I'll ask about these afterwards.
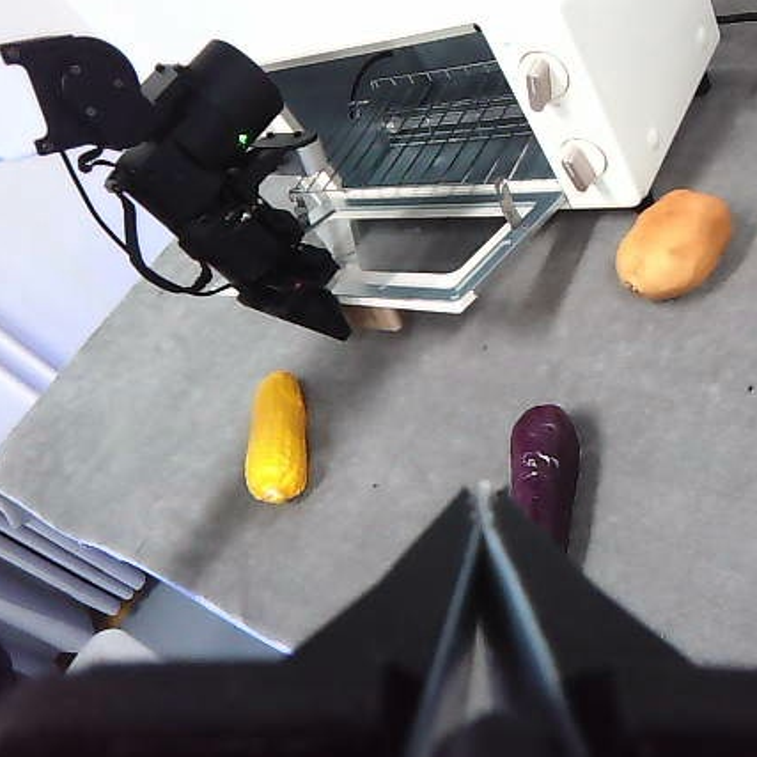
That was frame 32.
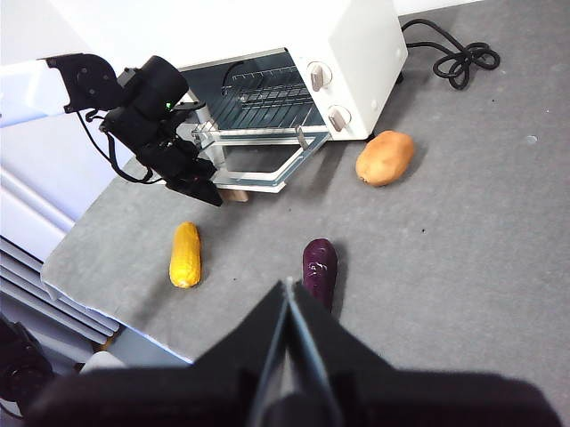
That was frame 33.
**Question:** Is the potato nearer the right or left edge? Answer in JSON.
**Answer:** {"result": "right"}

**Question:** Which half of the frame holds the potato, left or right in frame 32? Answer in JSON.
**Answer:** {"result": "right"}

